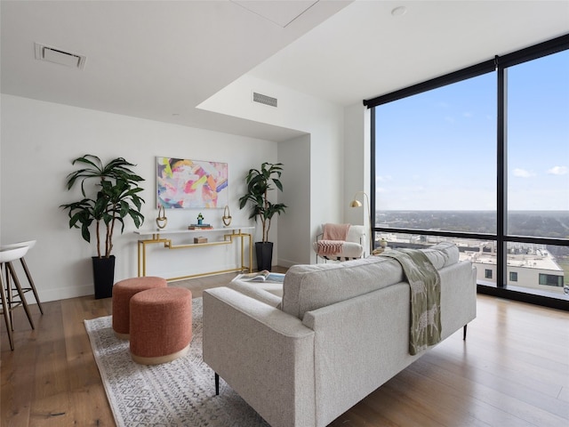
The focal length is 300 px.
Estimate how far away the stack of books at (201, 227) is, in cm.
457.0
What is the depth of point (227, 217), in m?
5.05
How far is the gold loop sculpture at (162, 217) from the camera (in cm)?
434.8
